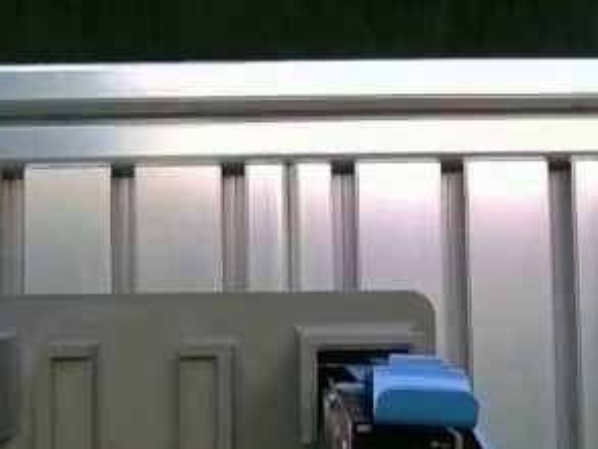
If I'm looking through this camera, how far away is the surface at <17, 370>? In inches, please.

11 inches, roughly.

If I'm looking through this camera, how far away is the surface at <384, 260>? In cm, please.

29 centimeters from the camera.

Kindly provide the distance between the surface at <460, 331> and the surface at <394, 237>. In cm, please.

My estimate is 4 centimeters.

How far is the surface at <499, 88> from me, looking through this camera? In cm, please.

Somewhere near 29 centimeters.

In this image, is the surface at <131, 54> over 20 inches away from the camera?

yes

